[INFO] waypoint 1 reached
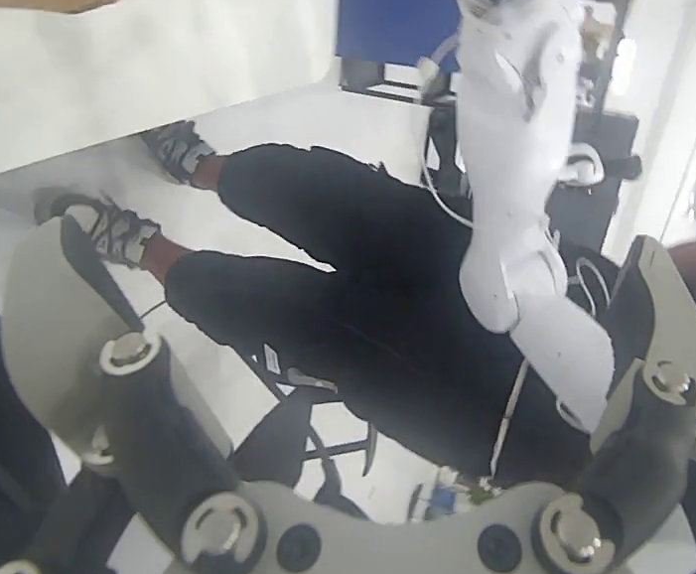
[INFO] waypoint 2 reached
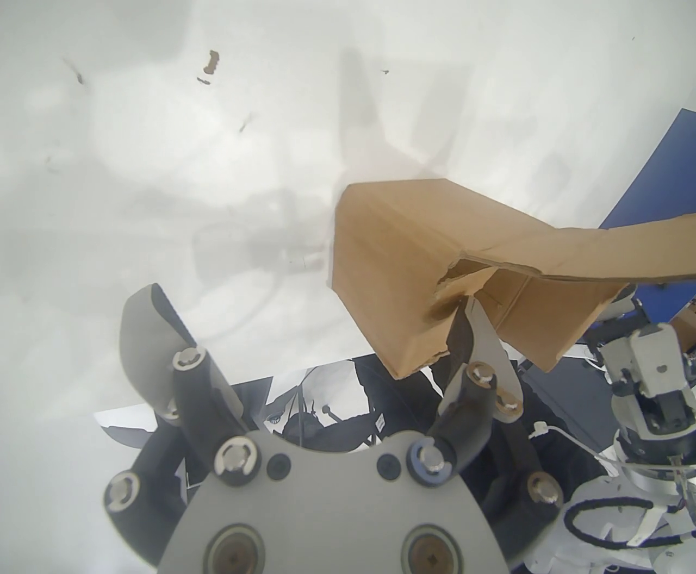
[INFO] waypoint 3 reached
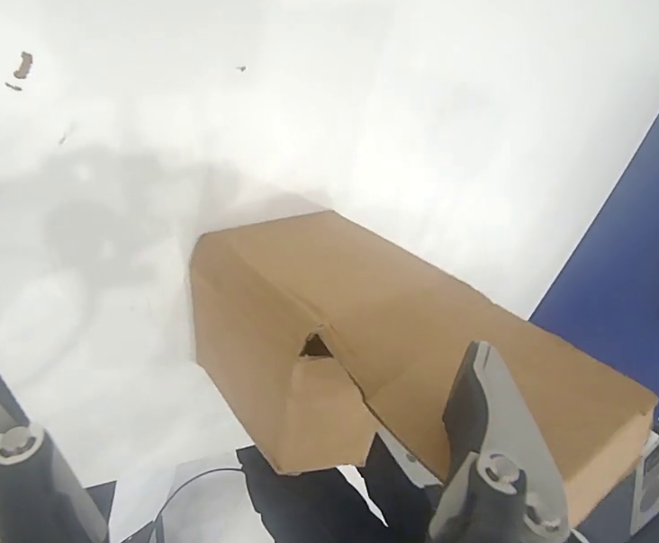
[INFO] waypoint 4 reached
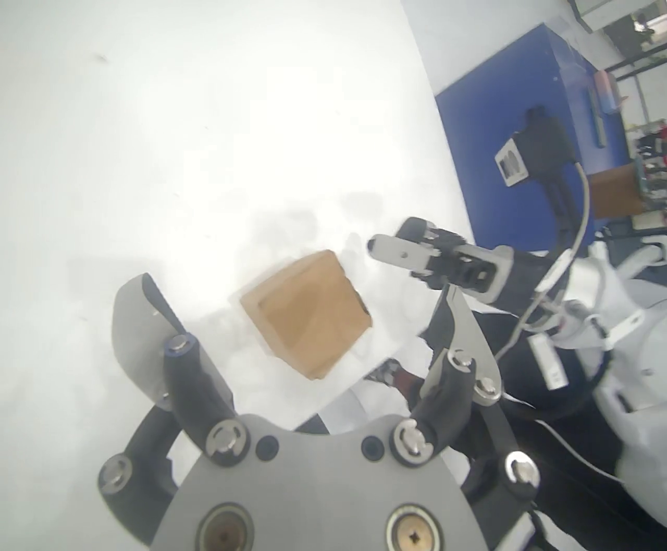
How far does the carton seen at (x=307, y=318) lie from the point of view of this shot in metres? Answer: 0.20
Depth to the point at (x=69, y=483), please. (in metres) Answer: 0.18
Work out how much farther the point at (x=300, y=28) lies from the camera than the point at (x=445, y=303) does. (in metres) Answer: 0.19
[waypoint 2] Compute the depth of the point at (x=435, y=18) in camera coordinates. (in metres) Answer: 0.11
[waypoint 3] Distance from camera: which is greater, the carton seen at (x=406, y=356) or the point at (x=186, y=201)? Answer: point at (x=186, y=201)
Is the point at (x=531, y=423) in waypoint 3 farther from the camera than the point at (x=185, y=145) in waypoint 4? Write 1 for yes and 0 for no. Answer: 0
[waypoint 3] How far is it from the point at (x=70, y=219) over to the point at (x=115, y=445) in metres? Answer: 0.14
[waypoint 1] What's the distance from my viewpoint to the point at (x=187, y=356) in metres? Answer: 1.69
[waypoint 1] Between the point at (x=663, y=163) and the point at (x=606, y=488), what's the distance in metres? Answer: 7.81
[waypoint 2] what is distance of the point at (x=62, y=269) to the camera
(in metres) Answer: 0.11
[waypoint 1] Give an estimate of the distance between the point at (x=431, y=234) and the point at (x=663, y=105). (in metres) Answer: 7.10
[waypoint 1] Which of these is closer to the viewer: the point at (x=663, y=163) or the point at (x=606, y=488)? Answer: point at (x=606, y=488)
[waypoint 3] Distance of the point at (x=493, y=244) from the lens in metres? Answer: 0.38
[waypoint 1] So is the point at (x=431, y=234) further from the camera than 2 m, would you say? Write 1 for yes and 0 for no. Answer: 0
